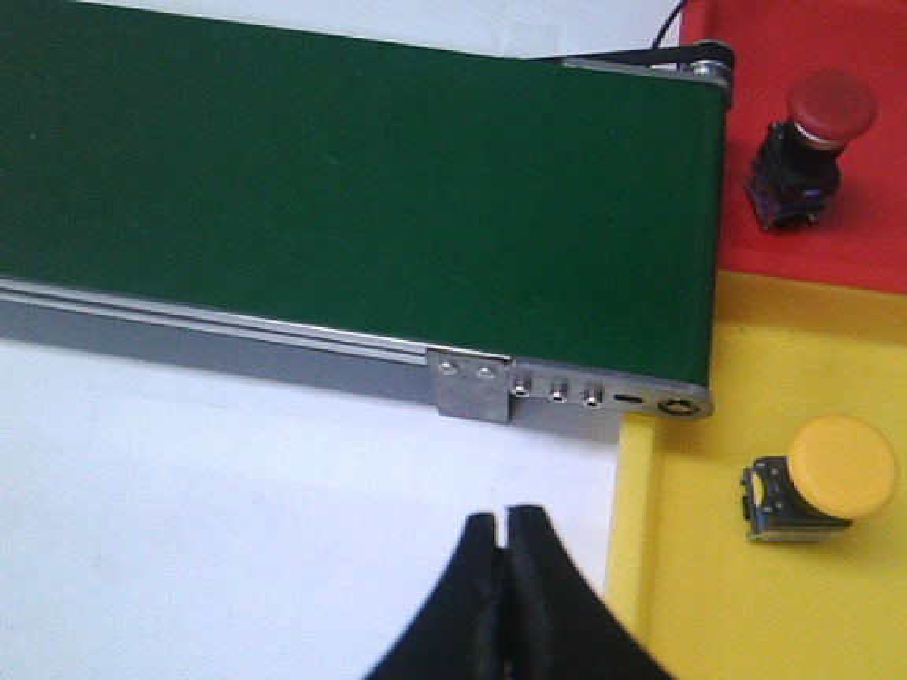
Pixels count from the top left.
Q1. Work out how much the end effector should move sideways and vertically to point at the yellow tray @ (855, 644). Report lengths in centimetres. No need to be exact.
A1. Needs 14 centimeters right and 15 centimeters down to point at the yellow tray.

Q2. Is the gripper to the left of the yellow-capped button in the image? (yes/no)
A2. Yes.

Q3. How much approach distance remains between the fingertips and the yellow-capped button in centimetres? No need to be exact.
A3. About 15 centimeters along the axis.

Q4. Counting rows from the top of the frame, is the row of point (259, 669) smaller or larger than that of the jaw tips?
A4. The row number is larger for point (259, 669).

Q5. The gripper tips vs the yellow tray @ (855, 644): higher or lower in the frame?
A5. In the frame, the gripper tips appear higher than the yellow tray @ (855, 644).

